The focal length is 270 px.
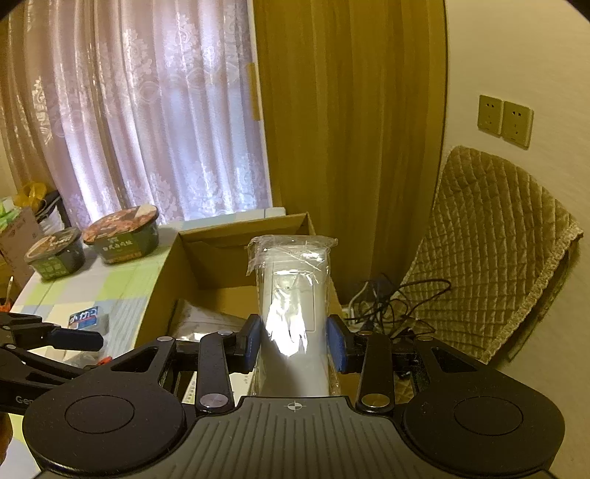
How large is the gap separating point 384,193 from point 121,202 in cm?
141.4

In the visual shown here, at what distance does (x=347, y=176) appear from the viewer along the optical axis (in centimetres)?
71.1

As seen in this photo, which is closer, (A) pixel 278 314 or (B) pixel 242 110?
(A) pixel 278 314

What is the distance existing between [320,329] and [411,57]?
73.8 centimetres

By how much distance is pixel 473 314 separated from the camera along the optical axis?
535 millimetres

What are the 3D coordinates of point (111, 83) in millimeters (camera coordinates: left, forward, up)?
(974, 1026, 913)

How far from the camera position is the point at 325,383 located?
122 millimetres

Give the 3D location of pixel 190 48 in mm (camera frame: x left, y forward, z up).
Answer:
(521, 1047, 1044)

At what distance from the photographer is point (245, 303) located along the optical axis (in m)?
0.46

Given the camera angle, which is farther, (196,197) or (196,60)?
(196,197)

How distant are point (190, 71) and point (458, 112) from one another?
1.24m

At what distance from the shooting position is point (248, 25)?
1013 millimetres

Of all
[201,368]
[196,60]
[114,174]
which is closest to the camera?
[201,368]

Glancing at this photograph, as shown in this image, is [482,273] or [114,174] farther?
[114,174]

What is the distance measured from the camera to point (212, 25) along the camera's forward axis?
0.99 meters

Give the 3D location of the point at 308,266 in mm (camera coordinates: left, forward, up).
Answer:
(-8, 147, -7)

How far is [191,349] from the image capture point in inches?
3.43

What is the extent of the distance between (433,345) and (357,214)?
73.5 cm

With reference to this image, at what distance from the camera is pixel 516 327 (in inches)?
15.49

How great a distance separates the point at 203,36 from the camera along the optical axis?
101.8 centimetres

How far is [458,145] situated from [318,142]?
0.39 m

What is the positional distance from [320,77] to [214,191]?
1109mm

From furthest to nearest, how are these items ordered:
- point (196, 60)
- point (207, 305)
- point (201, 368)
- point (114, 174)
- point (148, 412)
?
point (114, 174)
point (196, 60)
point (207, 305)
point (201, 368)
point (148, 412)
